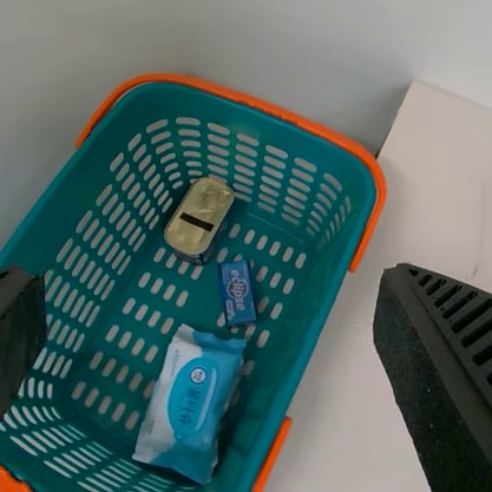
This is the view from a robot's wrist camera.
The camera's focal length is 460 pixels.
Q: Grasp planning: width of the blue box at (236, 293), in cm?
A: Something like 3.5 centimetres.
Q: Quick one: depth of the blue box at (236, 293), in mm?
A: It's 543 millimetres away.
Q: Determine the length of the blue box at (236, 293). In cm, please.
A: It's 7.6 centimetres long.
